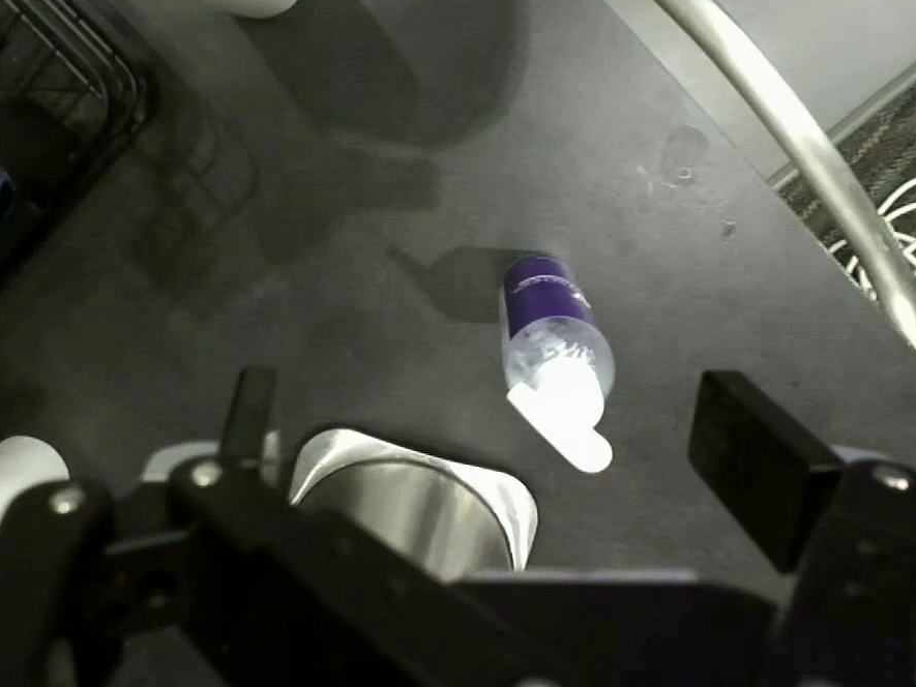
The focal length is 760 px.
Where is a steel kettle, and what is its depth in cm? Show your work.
Position in the image: (400, 523)
Endpoints: (293, 475), (532, 543)
Apparent size = √((532 − 293)² + (543 − 475)²) = 248 px
Physical size ≈ 16.4 cm
Depth = focal length × physical size ÷ apparent size = 760 × 16.4 ÷ 248 = 50.3 cm
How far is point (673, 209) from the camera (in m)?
0.443
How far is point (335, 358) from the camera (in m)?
0.506
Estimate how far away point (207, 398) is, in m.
0.533
